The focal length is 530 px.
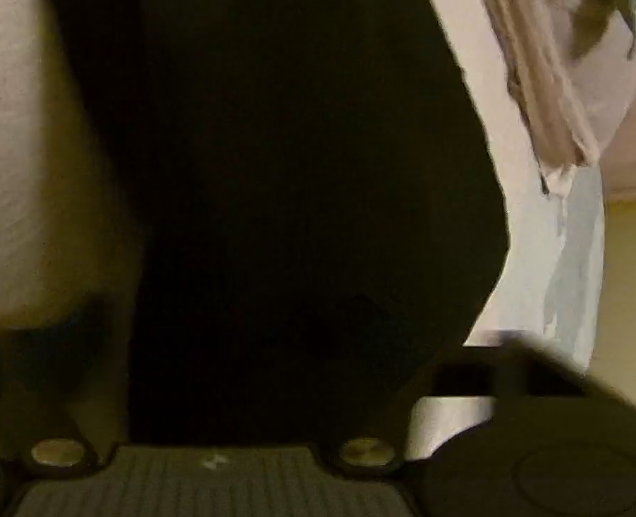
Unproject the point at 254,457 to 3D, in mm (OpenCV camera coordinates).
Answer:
(-7, 27, 66)

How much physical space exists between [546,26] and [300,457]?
55.9 centimetres

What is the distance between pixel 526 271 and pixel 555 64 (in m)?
0.230

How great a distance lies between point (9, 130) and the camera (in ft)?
0.349

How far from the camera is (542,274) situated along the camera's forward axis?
64.0 centimetres

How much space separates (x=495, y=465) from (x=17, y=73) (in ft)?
0.419

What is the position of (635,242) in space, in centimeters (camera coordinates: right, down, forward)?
(140.9, -1.8, 201.3)

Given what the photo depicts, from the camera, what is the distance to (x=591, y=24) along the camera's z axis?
0.501 metres

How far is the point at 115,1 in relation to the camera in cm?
11.7

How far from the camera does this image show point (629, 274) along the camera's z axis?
197.8 centimetres

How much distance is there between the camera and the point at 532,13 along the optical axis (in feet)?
1.579

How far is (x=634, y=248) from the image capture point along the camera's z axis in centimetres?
200.7

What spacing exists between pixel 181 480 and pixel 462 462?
0.036 meters

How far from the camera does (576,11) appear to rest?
0.483 metres

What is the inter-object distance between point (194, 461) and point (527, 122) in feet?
2.020

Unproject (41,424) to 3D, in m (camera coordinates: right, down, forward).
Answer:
(-0.038, 0.025, 0.066)

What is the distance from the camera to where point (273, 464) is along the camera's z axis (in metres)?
0.065

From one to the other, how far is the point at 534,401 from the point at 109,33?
12.6 centimetres
